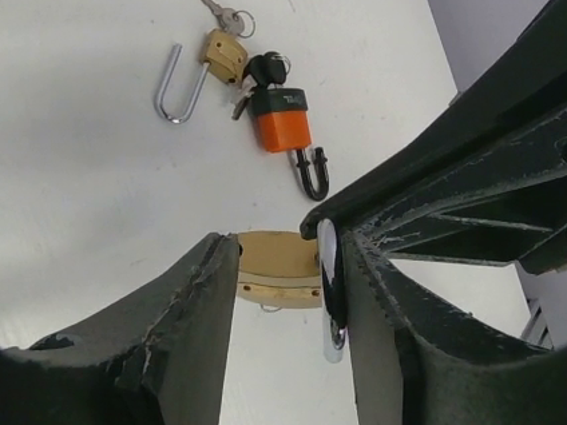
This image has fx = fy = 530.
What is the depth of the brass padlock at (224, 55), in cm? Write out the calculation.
Physical size ≈ 3.1 cm
Edge pixels: (216, 77), (233, 36)
Apparent size = sqrt((233 - 216)^2 + (77 - 36)^2) = 44 px
Depth = focal length * physical size / apparent size = 530 * 3.1 / 44 = 37.3 cm
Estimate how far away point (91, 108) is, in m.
0.276
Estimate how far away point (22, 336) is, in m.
0.227
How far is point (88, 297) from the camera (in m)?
0.252
